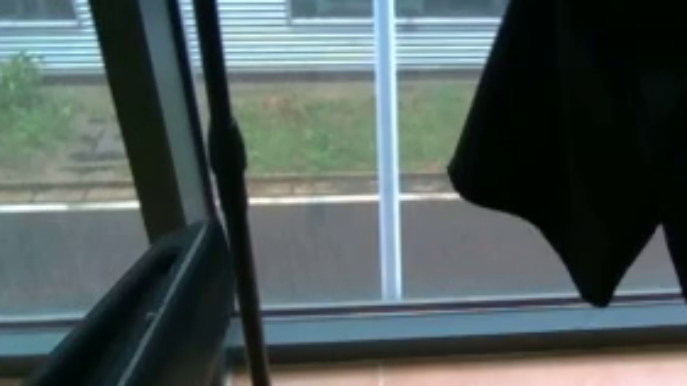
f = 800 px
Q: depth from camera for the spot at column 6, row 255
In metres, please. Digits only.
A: 1.603
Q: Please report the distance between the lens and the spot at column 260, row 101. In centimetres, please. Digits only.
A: 140.8
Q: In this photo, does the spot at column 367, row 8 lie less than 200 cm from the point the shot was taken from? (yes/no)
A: yes
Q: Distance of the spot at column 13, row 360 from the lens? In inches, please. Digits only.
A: 64.2
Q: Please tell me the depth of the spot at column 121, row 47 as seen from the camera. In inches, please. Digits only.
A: 46.1
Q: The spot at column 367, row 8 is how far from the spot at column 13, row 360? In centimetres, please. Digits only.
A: 96.6
